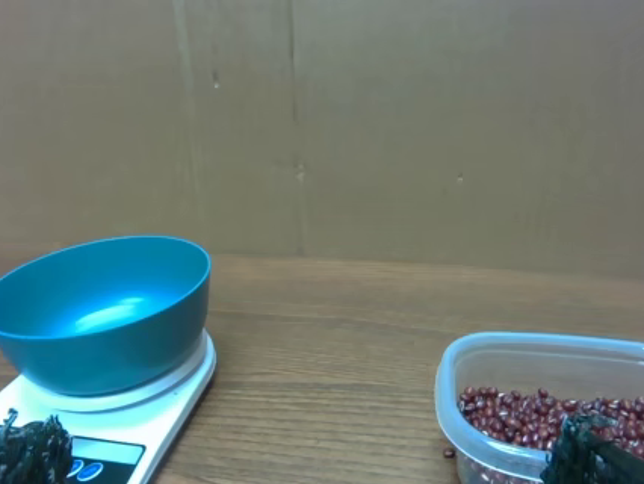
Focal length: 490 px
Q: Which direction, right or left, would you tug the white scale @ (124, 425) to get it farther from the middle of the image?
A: left
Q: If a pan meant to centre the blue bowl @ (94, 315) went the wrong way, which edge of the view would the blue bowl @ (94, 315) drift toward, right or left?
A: left
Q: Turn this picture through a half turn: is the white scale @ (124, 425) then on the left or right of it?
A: right
